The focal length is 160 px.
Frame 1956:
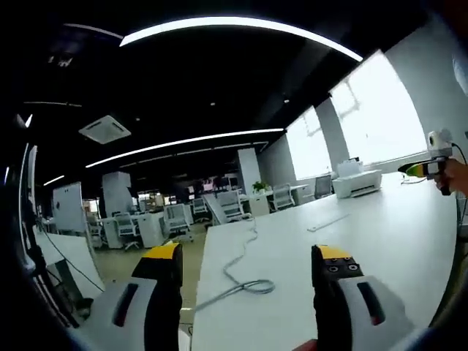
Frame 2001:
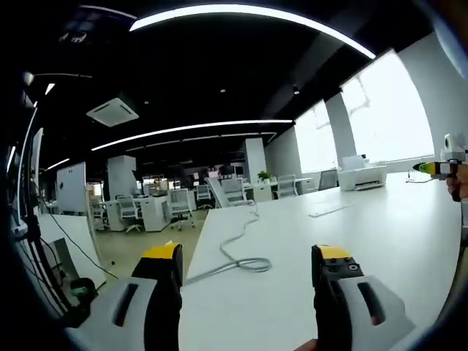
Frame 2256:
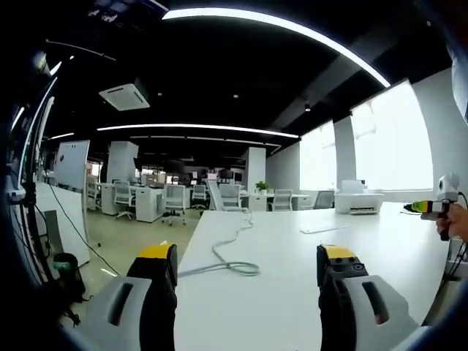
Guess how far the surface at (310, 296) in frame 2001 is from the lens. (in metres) 0.16 meters
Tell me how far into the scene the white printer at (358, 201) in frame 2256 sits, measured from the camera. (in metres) 0.93 meters
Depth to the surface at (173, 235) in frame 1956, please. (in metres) 3.62 meters
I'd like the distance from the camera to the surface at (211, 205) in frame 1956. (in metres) 1.37 meters
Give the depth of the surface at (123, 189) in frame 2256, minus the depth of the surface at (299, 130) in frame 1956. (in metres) -1.53 meters
